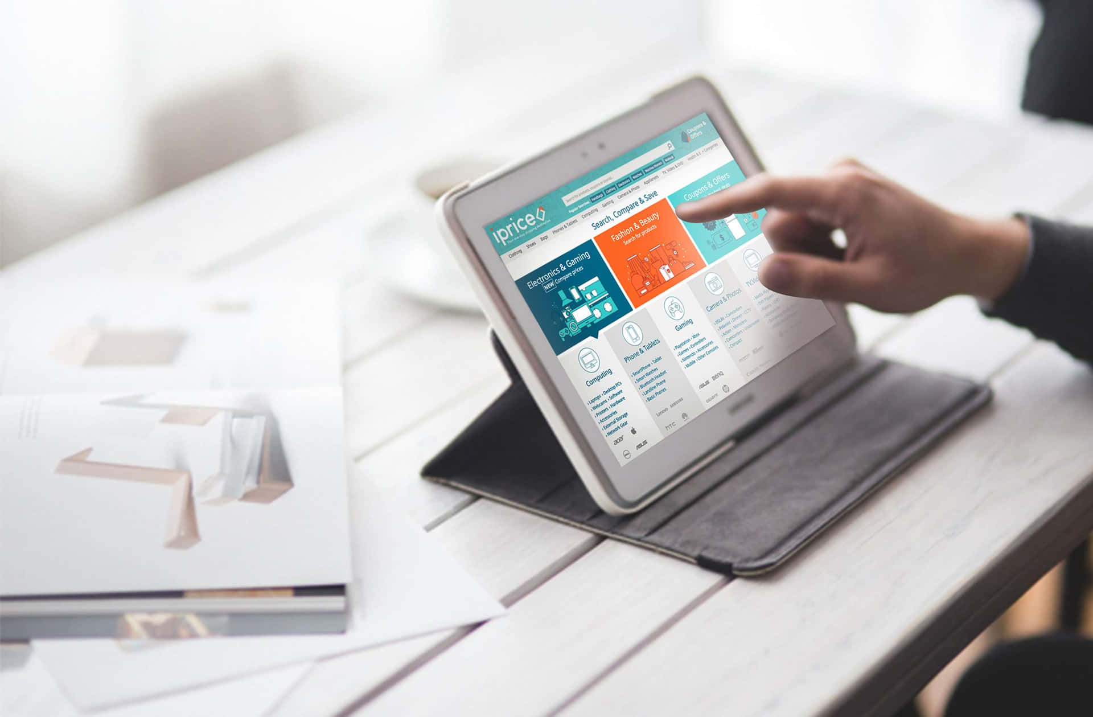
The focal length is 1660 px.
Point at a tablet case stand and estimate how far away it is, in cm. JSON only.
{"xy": [732, 486], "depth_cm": 79.0}
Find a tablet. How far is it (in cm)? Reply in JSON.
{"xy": [641, 294], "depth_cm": 78.3}
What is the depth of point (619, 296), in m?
0.779
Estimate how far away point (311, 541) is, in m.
0.732
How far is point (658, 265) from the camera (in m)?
0.791
